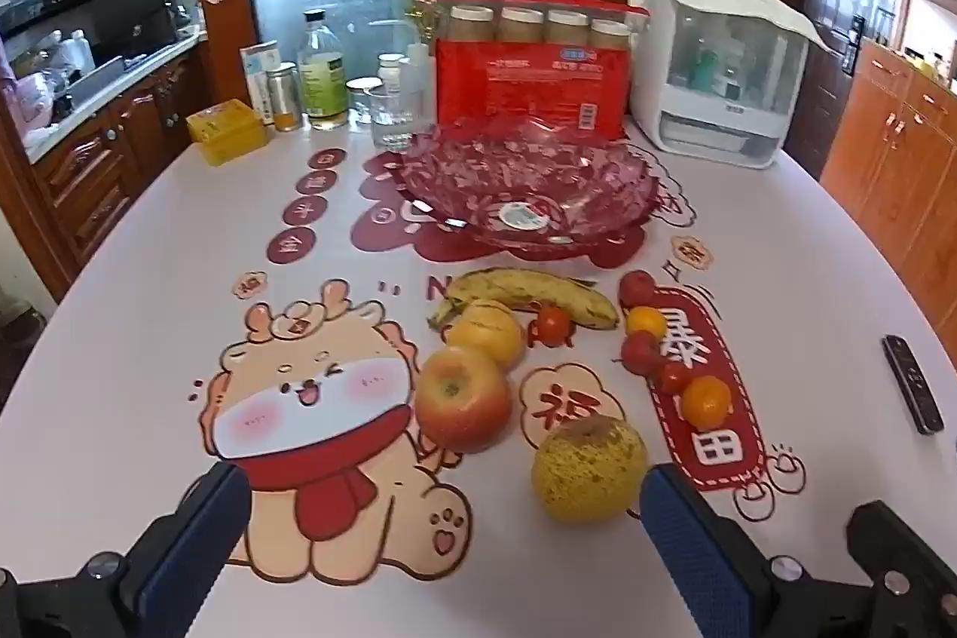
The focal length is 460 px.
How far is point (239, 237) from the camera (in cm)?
49.4
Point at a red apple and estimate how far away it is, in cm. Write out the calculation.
Location: (462, 402)
Opposite edges: (457, 452), (470, 348)
Size in pixels = √((470 - 457)² + (452 - 348)²) = 105 px
True size ≈ 6.8 cm
Depth = focal length × true size / size in pixels = 460 × 6.8 / 105 = 29.8 cm
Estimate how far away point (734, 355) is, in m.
0.361
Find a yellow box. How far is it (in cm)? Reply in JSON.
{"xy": [227, 129], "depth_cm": 61.7}
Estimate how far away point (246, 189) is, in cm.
56.7
